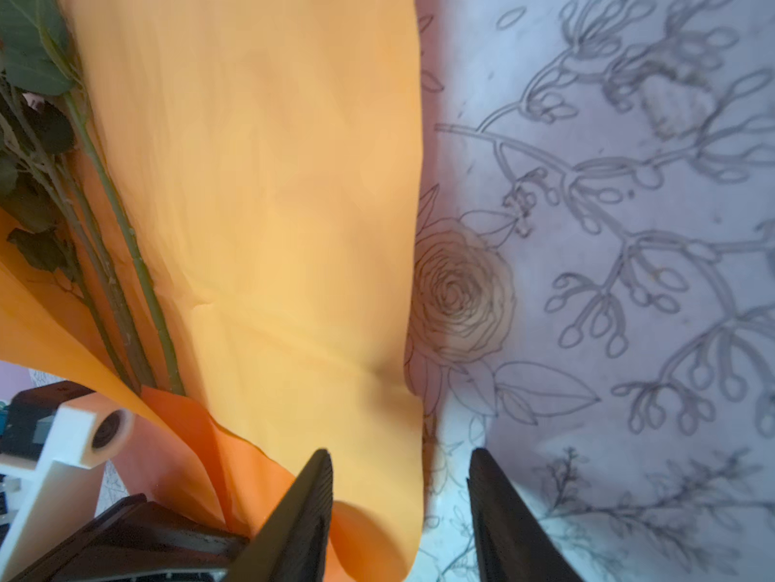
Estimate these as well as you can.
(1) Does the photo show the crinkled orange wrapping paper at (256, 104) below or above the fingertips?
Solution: above
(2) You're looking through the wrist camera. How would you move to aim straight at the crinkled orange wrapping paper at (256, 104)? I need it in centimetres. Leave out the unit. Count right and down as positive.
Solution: [-5.0, -8.9]
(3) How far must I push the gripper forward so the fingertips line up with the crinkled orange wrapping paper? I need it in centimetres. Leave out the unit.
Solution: 7.1
